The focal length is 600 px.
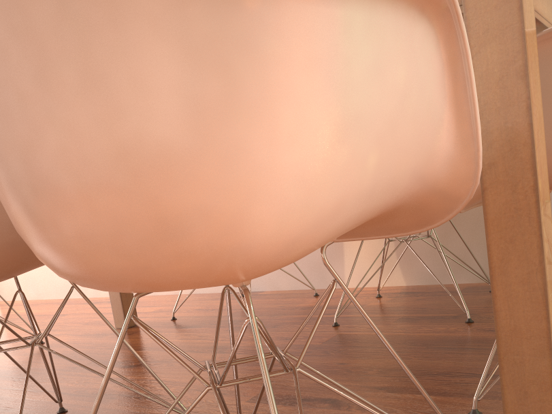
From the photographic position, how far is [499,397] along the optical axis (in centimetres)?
125

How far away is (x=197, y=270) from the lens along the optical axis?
61 centimetres

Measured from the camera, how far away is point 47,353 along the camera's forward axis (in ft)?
7.97

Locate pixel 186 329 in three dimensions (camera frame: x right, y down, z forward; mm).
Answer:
(-377, 514, 2506)

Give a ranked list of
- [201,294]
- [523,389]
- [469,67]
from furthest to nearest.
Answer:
1. [201,294]
2. [523,389]
3. [469,67]

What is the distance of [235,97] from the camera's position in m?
0.54

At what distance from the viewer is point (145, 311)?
3.13 meters

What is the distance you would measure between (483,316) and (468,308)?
0.16m

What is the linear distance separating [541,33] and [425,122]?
1.24 feet

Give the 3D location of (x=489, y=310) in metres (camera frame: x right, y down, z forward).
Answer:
(0.74, 0.36, 2.05)

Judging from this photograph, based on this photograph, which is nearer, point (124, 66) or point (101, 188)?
point (124, 66)

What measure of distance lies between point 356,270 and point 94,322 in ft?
4.43

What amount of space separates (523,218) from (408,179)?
0.57 feet

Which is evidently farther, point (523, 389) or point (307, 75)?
point (523, 389)

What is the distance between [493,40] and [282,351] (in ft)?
1.71

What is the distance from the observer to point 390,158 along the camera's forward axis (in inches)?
27.8

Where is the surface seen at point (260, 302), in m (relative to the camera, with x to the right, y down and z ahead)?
(-0.08, 0.46, 2.89)

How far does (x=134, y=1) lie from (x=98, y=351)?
2027 mm

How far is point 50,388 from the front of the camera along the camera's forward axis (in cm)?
188

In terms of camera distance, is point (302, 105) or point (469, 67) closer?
point (302, 105)

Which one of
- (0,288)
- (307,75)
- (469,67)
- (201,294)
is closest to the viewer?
(307,75)

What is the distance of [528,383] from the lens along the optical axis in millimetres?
819

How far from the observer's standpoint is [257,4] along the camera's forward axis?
0.53 meters
